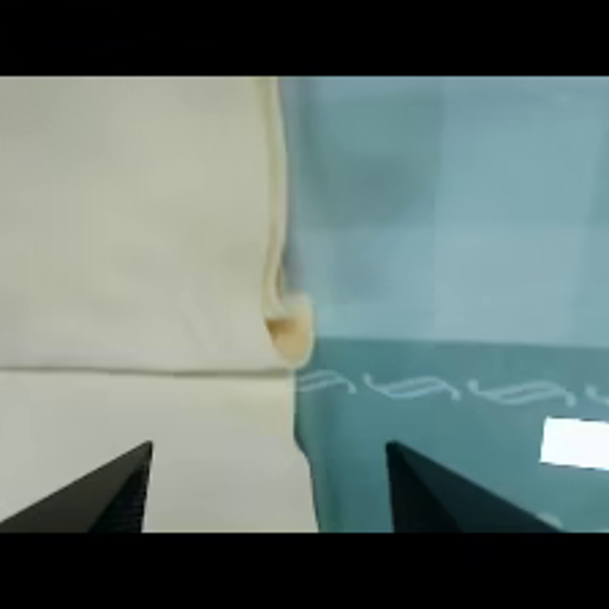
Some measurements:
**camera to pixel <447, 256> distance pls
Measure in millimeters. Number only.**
206

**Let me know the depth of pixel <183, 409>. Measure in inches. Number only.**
10.9

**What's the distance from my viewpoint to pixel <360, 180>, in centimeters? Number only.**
19.9

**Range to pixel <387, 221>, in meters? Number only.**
0.205

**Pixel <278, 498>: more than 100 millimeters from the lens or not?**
Yes

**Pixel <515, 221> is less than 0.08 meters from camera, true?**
No

